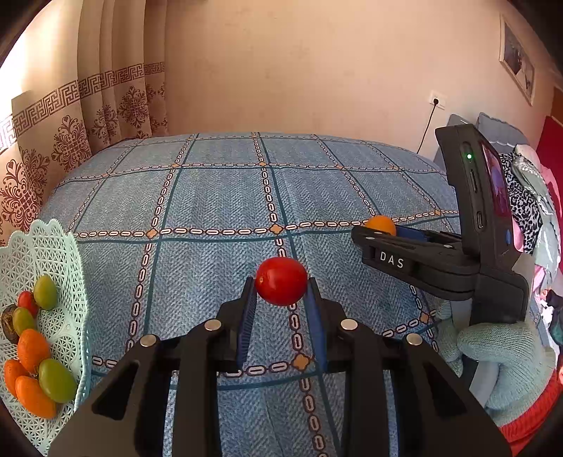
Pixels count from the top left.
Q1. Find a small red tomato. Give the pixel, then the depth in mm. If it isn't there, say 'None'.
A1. [280, 280], 106 mm

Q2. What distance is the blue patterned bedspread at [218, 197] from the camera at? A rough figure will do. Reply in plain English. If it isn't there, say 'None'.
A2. It's about 239 mm away.

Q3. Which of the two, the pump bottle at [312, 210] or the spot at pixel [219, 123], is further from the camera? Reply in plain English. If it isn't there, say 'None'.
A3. None

